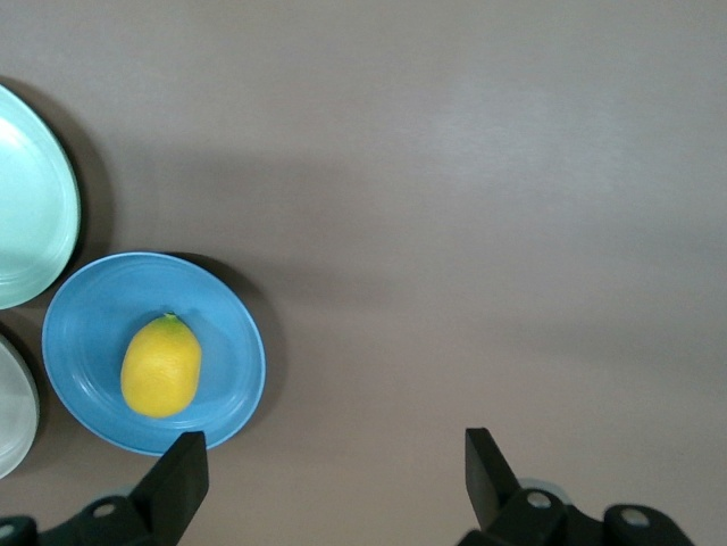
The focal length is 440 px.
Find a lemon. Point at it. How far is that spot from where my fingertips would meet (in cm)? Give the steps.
Where the fingertips would meet: at (337, 435), depth ≈ 16.4 cm
Lemon: at (159, 365), depth ≈ 34.9 cm
Forward = object depth - fingertip depth = 34.9 - 16.4 = 18.5 cm
Right of the fingertips ≈ -15.4 cm
Down from the fingertips ≈ 1.3 cm
Total distance = sqrt(forward^2 + right^2 + down^2) = sqrt(18.5^2 + (-15.4)^2 + 1.3^2) = 24.1 cm
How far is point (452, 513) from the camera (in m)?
0.46
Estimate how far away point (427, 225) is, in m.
0.38
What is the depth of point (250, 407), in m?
0.40
